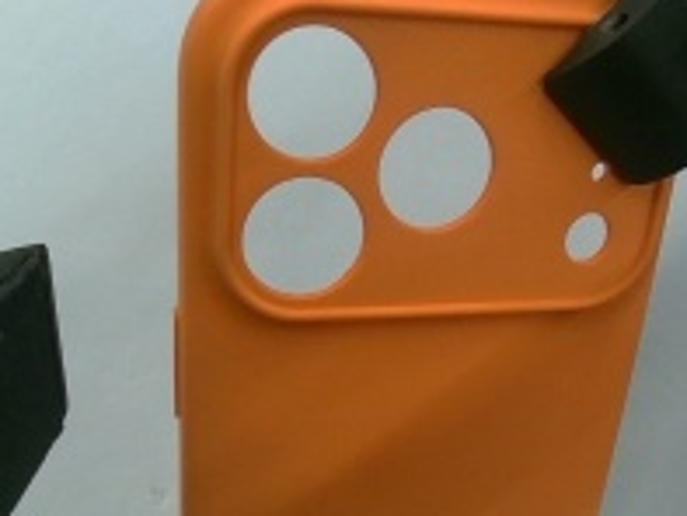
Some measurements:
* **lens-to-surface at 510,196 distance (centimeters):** 9.4
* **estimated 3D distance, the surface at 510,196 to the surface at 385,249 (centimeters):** 1.7
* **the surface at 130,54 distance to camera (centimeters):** 33.2
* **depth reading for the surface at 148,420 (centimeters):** 23.0
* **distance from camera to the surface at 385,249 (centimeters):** 9.3
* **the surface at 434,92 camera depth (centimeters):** 9.0
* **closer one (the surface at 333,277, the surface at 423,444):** surface at 423,444
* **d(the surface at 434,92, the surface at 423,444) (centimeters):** 4.7
